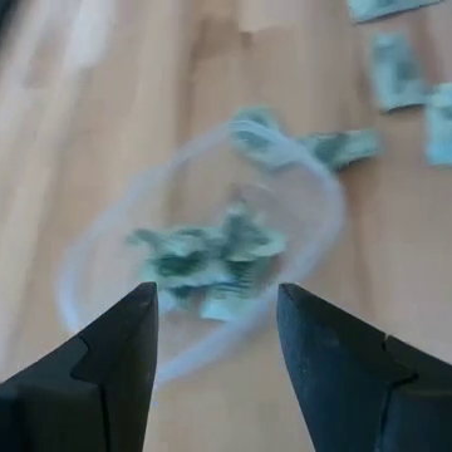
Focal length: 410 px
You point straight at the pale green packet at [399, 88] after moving 0.124 metres right and 0.052 metres up.
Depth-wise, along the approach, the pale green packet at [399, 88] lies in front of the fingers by 0.168 metres.
